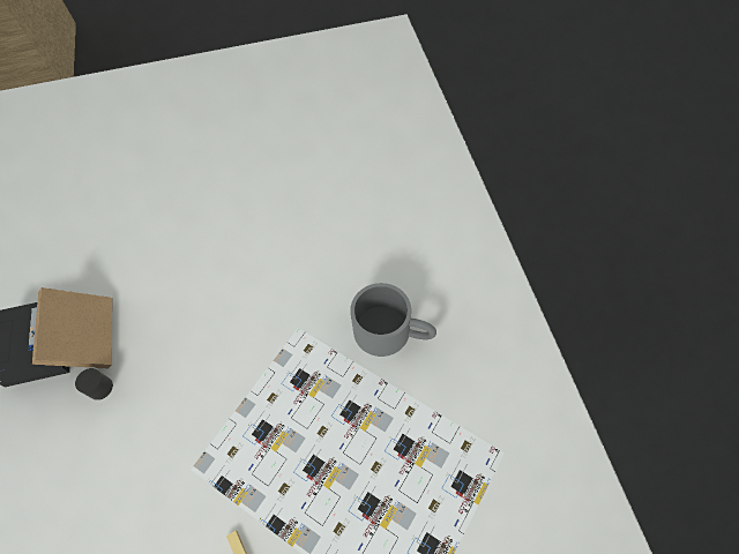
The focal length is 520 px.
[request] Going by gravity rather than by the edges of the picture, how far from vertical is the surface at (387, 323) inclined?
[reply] About 90°
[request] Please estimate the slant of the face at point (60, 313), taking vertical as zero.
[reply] About 46°
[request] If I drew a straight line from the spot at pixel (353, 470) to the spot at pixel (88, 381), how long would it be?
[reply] About 33.6 cm
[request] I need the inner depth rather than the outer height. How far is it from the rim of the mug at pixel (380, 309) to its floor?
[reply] About 5.6 cm
